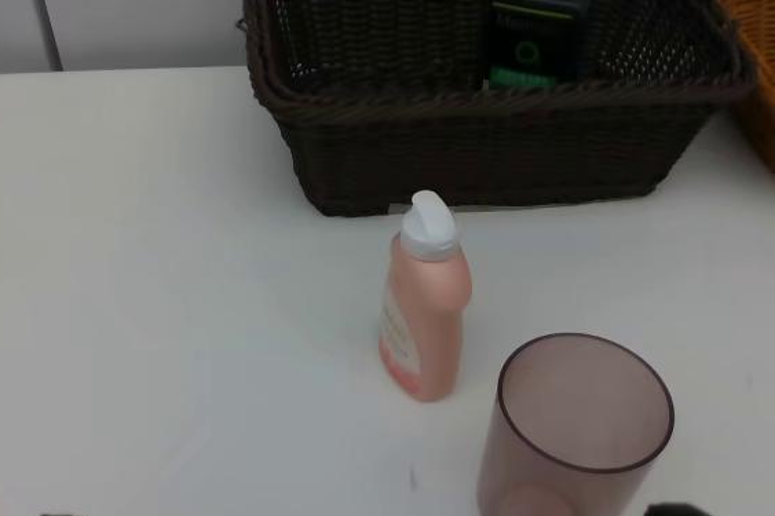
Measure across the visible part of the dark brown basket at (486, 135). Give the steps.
True size ≈ 26.1 cm
Opposite edges: (264, 107), (720, 107)
Size in pixels = 720 - 264 = 456 px
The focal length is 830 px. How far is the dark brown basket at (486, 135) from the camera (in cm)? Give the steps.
Depth = focal length · true size / size in pixels = 830 · 26.1 / 456 = 47.5 cm
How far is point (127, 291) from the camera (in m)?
0.52
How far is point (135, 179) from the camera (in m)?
0.58
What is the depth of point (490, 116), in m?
0.48
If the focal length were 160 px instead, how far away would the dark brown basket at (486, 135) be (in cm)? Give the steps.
Depth = focal length · true size / size in pixels = 160 · 26.1 / 456 = 9.2 cm
